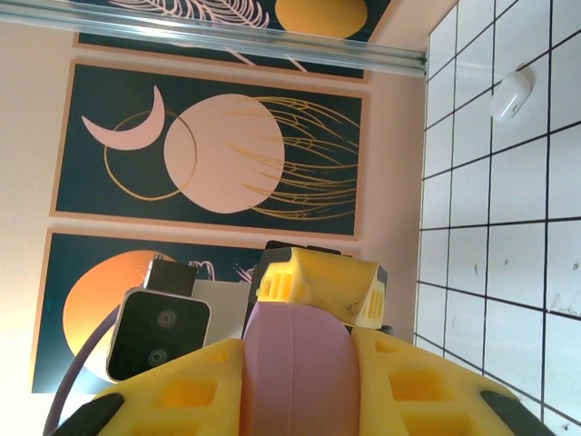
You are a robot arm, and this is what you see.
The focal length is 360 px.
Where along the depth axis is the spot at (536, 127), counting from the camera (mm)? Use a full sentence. The estimated depth of the spot at (536, 127) from the camera is 426 millimetres.
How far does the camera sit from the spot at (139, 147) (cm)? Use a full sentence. Looking through the camera, the spot at (139, 147) is about 73.7 centimetres away.
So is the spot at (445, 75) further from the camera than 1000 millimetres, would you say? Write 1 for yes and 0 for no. 0
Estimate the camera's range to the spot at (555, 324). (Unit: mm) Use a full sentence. The range from the camera to the spot at (555, 324) is 379 millimetres.
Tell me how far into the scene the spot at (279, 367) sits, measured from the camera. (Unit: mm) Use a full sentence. The distance between the lens and the spot at (279, 367) is 71 millimetres.
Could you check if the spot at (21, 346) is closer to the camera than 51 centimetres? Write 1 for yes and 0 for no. 0
